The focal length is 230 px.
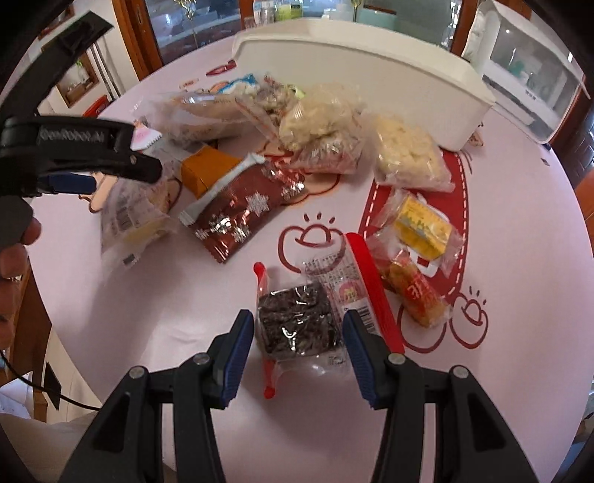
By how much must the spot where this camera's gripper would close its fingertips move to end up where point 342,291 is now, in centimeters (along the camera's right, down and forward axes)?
(2.7, -1.4, 1.0)

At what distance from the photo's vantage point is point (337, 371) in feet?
0.40

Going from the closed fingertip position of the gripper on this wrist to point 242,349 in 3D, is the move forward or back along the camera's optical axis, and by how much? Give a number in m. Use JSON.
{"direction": "back", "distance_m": 0.033}

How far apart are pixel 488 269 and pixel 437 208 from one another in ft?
0.23

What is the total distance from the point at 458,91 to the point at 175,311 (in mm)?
299

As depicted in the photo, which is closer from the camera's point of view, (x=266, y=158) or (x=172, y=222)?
(x=172, y=222)

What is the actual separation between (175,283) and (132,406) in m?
0.10

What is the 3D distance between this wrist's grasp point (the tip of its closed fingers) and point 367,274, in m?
0.05

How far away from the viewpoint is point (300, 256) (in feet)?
0.49

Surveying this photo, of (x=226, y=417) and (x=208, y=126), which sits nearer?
(x=226, y=417)

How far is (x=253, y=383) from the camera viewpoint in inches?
4.65

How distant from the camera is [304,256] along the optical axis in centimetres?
15.0

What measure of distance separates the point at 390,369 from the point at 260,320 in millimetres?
72

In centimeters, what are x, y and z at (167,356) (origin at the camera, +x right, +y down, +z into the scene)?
(-8.7, 6.8, 12.3)

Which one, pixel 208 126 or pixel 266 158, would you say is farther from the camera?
pixel 266 158

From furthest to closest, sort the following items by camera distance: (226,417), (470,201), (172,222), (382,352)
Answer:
(470,201) > (172,222) > (226,417) > (382,352)

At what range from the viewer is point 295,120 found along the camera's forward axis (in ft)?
0.53

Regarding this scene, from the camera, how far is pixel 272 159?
0.615 ft

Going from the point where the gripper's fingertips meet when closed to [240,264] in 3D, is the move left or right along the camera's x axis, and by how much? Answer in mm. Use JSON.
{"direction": "left", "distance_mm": 40}

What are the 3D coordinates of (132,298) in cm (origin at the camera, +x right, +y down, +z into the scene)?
(-12.7, 3.3, 13.8)

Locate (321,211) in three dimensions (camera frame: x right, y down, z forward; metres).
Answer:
(0.017, -0.033, 0.164)

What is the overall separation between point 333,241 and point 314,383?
9.3 centimetres

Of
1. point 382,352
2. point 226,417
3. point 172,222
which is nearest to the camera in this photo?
point 382,352

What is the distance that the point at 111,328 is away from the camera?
0.419 ft

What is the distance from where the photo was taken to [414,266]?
0.413ft

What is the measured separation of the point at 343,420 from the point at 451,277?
0.12m

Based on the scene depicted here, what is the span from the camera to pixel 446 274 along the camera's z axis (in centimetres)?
14.0
